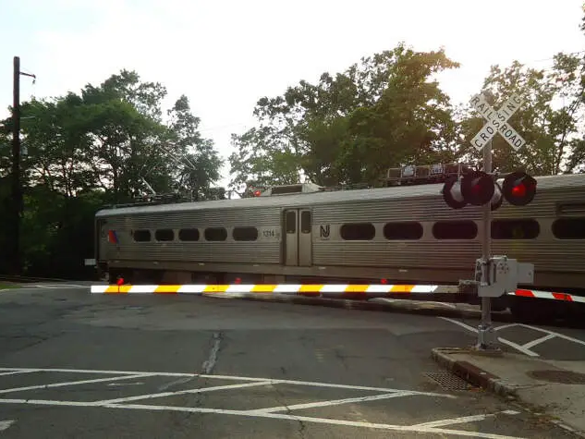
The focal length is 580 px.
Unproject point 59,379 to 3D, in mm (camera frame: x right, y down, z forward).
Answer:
(-2957, 2032, 7449)

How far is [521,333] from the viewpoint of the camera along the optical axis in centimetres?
1138

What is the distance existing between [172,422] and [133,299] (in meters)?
13.5

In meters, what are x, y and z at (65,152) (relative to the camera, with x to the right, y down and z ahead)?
(-16.45, -4.89, 42.45)

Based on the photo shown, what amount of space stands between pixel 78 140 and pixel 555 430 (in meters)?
41.4

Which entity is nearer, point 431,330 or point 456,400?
point 456,400

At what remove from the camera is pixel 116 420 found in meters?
5.54

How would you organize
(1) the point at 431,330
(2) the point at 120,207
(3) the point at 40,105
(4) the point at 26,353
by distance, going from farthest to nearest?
(3) the point at 40,105 → (2) the point at 120,207 → (1) the point at 431,330 → (4) the point at 26,353

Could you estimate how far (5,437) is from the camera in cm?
505

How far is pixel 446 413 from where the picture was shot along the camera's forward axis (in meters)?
5.93

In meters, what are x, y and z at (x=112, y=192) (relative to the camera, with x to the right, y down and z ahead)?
(-13.23, -1.97, 42.98)

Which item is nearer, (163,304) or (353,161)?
(163,304)

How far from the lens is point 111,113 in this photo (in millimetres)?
41976

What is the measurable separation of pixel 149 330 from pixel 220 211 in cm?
823

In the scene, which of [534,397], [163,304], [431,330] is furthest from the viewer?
[163,304]

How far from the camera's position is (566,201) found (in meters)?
12.2

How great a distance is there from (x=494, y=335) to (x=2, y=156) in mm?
45906

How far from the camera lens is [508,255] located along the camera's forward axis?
13209 millimetres

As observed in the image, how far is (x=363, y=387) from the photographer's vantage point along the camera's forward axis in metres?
7.10

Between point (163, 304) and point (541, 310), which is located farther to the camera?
point (163, 304)

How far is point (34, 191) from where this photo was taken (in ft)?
143

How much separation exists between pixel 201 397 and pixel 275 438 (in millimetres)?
1693

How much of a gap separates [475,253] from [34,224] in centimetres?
4111
